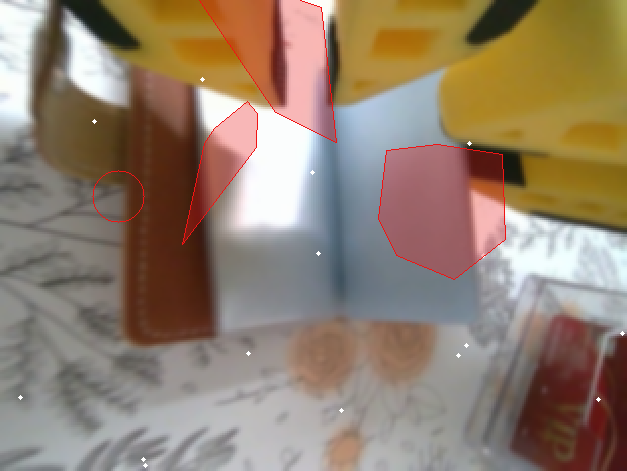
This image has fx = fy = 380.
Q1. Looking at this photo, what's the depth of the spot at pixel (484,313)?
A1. 7.9 in

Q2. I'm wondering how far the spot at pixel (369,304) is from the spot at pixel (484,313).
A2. 4.5 in

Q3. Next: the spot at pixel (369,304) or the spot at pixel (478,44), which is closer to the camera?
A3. the spot at pixel (478,44)

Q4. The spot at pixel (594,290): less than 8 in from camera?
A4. no

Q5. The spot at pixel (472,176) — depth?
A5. 4.0 in

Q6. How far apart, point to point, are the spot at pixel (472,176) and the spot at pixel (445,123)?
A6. 1.0 in

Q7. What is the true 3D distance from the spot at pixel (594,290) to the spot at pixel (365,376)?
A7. 8.4 in

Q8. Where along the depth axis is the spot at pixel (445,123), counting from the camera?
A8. 3.3 in

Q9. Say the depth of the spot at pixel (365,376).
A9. 6.2 in

